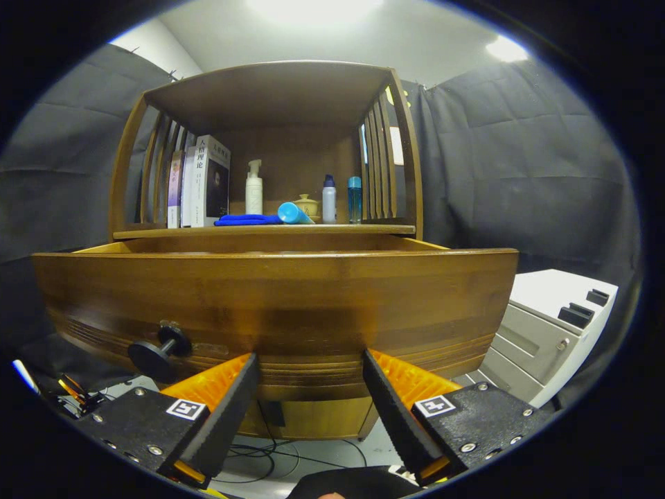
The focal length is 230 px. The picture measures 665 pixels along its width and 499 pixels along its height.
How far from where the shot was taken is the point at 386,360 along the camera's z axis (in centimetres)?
12.4

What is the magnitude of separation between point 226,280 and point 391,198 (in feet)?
1.208

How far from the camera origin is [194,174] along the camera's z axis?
43.1 centimetres

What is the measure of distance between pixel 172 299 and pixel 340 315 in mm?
108

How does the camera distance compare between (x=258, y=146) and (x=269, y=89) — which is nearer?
(x=269, y=89)

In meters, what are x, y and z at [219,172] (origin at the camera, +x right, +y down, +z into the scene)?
(-0.291, -0.238, 0.517)

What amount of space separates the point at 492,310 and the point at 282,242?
0.901 feet

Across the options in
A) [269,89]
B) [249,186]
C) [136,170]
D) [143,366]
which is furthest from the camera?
[136,170]

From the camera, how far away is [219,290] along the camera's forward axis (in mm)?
118

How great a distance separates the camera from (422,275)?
133mm

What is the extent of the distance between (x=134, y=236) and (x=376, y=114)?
0.576 metres

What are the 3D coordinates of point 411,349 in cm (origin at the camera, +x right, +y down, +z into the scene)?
(6.0, 8.2, 14.4)

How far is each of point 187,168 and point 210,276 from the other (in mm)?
491

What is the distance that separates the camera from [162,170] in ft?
1.337

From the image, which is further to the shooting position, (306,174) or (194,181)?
(306,174)

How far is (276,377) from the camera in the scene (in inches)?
5.31

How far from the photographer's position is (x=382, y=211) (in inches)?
19.11

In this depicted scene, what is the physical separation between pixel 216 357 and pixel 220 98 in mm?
588

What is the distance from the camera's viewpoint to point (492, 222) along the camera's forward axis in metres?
0.842

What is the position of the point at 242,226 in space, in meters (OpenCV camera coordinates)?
(-0.125, -0.038, 0.299)

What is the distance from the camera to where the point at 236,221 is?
0.476m

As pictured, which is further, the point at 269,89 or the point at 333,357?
the point at 269,89

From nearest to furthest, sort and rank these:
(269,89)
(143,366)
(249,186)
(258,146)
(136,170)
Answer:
(143,366), (269,89), (249,186), (258,146), (136,170)
